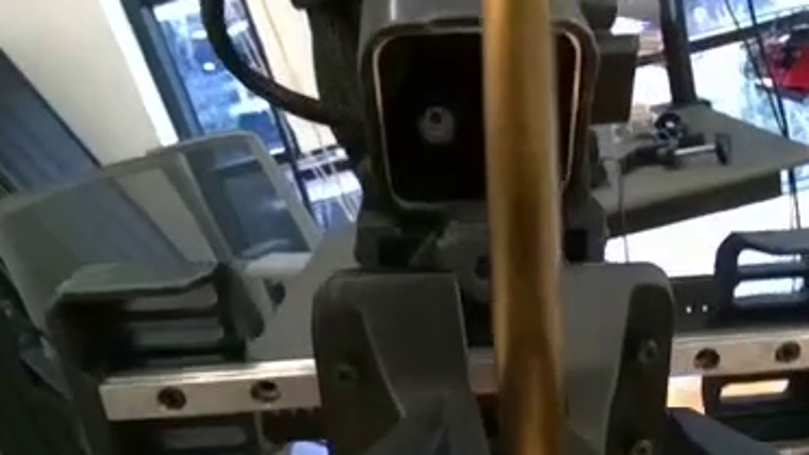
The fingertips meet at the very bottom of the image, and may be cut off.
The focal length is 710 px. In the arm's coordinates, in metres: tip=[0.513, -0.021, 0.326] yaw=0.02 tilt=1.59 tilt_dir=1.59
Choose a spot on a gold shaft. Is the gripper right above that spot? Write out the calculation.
Gold shaft: at (523, 247)
Spot straight below the gripper: (577, 430)
Gap right in the image ≈ -0.001 m
Gap up in the image ≈ -0.005 m, ignoring height (the point only appears above the landing spot because of the viewpoint)
Image right, in the arm's axes = (cos(yaw), sin(yaw)) = (cos(0.02), sin(0.02)) = (1.000, 0.020)
Image up, in the arm's axes = (-sin(yaw), cos(yaw)) = (-0.020, 1.000)
Move = gap right × image right + gap up × image up = -0.001 × (1.000, 0.020) + (-0.005) × (-0.020, 1.000) = (-0.001, -0.005) m
Goal = tip + move = (0.513, -0.021) + (-0.001, -0.005) = (0.512, -0.026) m
Distance to move = √((-0.001)² + (-0.005)²) = 0.005 m
Lined up (within 0.02 m)? 0.005 < 0.02, so yes
